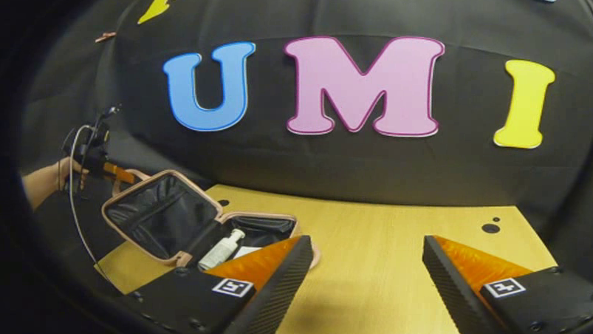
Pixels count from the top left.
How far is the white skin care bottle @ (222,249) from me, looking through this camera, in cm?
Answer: 45.9 cm.
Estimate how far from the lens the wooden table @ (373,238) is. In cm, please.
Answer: 49.3 cm.
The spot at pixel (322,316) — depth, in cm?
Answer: 30.6 cm.
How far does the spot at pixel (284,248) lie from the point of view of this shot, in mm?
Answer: 134 mm.
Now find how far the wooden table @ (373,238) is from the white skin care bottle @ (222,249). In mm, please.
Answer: 365 mm.
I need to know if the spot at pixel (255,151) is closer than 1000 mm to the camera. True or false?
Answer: True.
